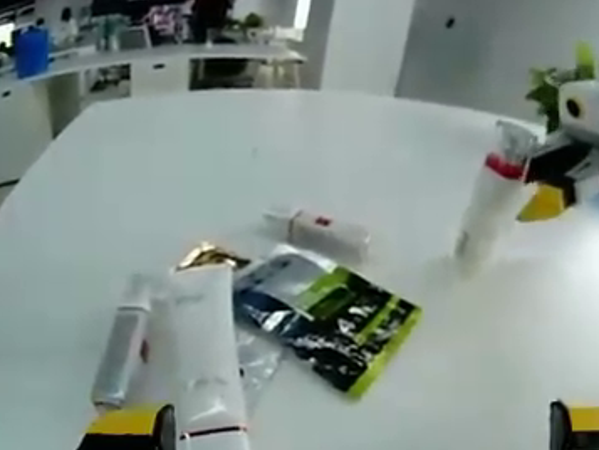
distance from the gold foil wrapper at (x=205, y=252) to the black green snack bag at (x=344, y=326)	16.1 centimetres
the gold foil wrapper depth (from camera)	33.4 centimetres
